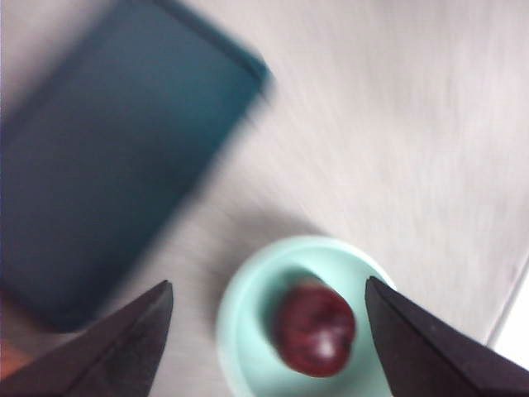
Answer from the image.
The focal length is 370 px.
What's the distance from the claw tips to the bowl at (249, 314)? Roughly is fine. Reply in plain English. It's 17 cm.
